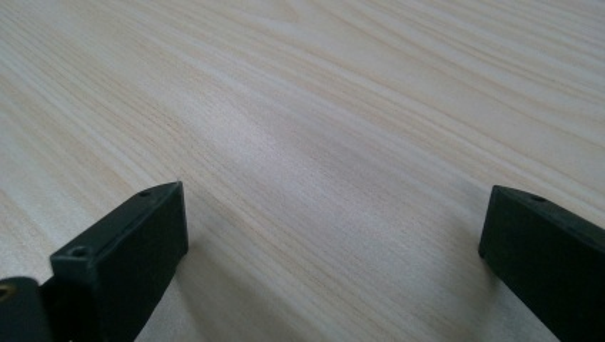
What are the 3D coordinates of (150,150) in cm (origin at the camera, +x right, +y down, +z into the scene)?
(-5.6, -0.8, 11.5)

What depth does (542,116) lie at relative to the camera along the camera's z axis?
0.122 m

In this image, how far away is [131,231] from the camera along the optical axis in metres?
0.059

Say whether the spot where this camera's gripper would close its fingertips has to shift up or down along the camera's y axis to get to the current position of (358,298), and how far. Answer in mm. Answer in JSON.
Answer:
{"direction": "down", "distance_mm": 31}

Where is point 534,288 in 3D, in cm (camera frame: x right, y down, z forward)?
(5.2, 2.6, 6.9)

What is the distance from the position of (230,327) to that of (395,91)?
105 millimetres

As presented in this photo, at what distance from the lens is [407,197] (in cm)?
10.7

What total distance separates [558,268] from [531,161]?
64mm

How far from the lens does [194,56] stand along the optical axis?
5.39 inches

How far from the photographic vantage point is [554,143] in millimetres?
117

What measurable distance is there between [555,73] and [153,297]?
17.1 centimetres

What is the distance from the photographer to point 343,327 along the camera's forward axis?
8.8 centimetres

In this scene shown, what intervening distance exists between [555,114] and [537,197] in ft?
0.235

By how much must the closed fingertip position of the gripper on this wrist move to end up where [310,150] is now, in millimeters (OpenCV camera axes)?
(-6, -14, 3)

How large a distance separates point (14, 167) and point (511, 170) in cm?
17.9

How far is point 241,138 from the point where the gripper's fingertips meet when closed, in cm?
3.7

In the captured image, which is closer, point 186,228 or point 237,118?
point 186,228

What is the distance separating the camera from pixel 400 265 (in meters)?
0.096

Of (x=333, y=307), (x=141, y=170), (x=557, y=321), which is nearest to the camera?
(x=557, y=321)

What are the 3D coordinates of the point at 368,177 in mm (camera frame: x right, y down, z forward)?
(24, 2, 110)

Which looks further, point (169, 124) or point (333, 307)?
point (169, 124)

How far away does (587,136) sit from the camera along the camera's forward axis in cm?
11.8

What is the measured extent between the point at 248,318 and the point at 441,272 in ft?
0.196

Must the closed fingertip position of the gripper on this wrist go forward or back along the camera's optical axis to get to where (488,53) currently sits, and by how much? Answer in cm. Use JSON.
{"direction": "forward", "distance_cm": 2.6}

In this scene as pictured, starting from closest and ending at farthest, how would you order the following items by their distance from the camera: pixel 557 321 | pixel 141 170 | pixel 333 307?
pixel 557 321 → pixel 333 307 → pixel 141 170

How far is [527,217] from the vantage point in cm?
6.9

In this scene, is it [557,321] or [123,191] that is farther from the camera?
[123,191]
